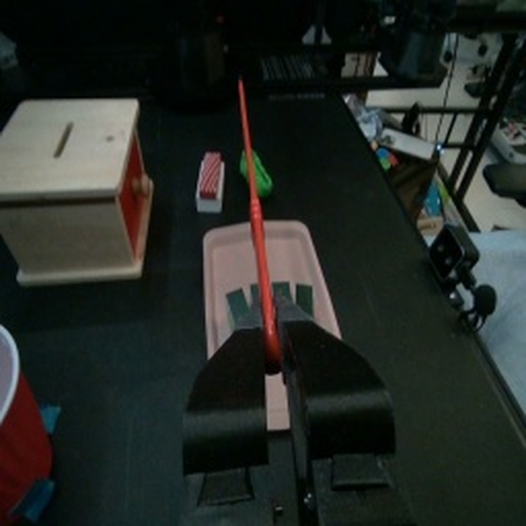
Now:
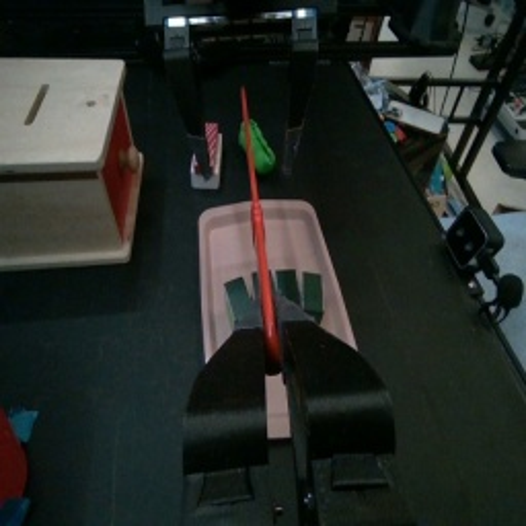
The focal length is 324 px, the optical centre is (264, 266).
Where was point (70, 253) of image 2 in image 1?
[89, 270]
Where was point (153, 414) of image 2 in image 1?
[162, 410]
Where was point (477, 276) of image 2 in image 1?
[458, 288]
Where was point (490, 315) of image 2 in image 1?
[468, 322]
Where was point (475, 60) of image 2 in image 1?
[470, 88]
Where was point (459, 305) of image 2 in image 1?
[440, 314]
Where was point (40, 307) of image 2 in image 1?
[61, 317]
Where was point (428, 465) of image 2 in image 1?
[409, 455]
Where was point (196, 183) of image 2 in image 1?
[200, 207]
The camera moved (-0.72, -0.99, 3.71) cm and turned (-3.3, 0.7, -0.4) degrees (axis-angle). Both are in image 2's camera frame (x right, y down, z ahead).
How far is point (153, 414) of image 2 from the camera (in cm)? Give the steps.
Match in image 1: (162, 410)
Lens distortion: small, but non-square pixels can throw off triangulation
Depth by eye ≈ 26.9 cm
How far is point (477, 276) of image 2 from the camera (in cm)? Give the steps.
Match in image 1: (458, 288)
Lens distortion: small
With the camera's turn undone = (458, 288) rotated by (3.3, -0.7, 0.4) degrees = (452, 271)
Parallax in x = 452 - 477 = -25 px
Pixels from centre = 452 - 264 = 188 px
Depth = (focal length * move right - pixels from centre * move ahead) / parallax = (324 * (-0.72) - 188 * 3.71) / (-25) = (-233.28 - 697.48) / (-25) = -930.76 / (-25) = 37.2 cm
